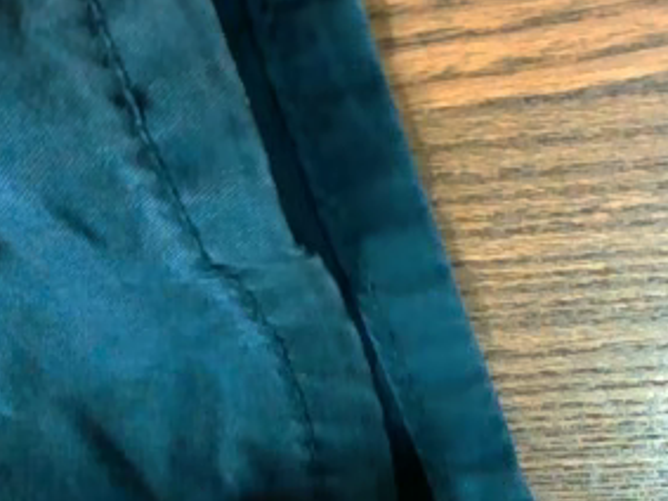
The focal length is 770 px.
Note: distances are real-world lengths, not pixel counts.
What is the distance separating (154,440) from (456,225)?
4.9 cm

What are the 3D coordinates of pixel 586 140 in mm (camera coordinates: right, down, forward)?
(29, -12, 87)

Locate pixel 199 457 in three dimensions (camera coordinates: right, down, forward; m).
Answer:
(-0.018, 0.027, 0.100)

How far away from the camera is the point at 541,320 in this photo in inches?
3.69

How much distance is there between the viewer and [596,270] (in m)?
0.091

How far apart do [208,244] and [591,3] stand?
50mm

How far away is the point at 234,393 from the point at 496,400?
3.3 centimetres

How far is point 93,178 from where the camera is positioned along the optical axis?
0.087 m

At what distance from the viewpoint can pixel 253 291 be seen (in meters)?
0.091

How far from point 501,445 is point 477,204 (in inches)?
1.24

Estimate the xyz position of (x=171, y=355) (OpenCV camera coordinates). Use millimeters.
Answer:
(-21, 13, 97)

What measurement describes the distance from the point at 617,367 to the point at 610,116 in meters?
0.031

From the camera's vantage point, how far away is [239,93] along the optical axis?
0.086m

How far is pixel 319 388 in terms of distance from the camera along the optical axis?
95 mm

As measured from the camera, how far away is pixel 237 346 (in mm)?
94

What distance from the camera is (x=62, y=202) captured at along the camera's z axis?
8.8 cm

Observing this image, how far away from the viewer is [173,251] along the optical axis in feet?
0.293
